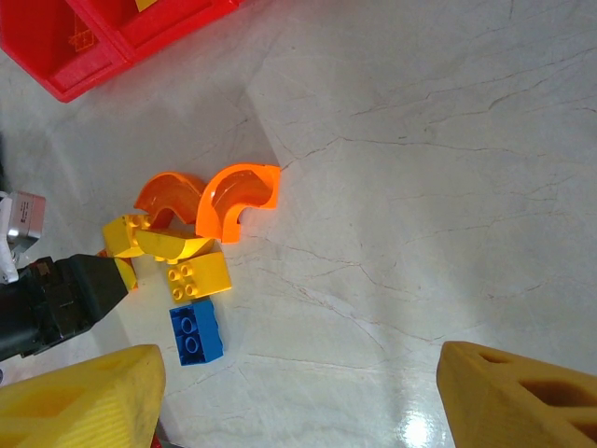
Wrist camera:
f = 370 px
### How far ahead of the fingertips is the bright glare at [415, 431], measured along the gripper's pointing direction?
79 mm.

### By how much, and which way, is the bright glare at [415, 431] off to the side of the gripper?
74 mm to the right.

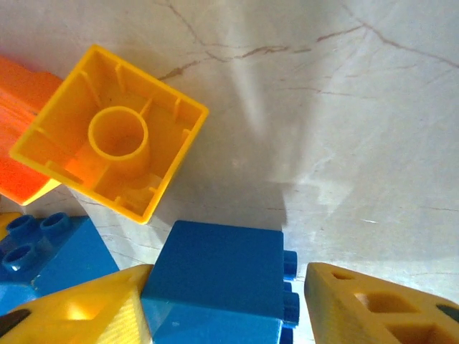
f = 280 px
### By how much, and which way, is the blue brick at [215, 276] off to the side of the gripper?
4 mm to the left.

